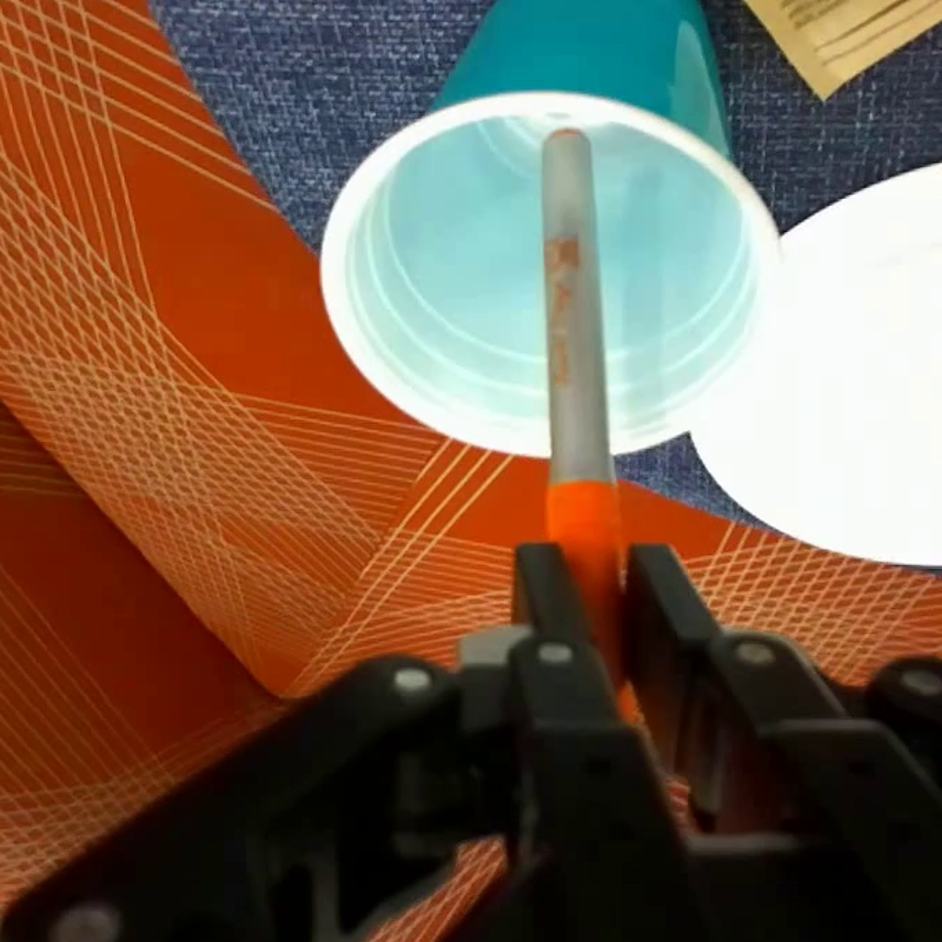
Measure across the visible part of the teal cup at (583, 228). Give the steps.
Physical size ~ 9.0 cm
Endpoints: (326, 228), (775, 228)
Apparent size = 775 - 326 = 449 px
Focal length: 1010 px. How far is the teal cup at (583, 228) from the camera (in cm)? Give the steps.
Distance from the camera = focal length * physical size / apparent size = 1010 * 9.0 / 449 = 20.2 cm
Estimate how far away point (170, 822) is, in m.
0.096
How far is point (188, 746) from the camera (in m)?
1.071
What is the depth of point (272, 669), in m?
1.140
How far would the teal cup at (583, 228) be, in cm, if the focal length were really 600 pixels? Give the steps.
Distance from the camera = focal length * physical size / apparent size = 600 * 9.0 / 449 = 12.0 cm
